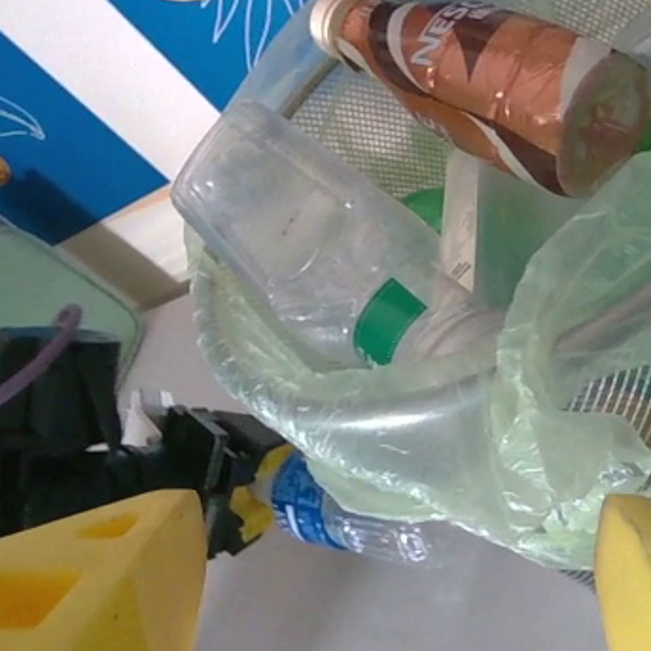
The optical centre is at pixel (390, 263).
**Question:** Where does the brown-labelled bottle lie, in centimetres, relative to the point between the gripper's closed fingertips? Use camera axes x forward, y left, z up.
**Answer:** (15.8, -4.5, 9.1)

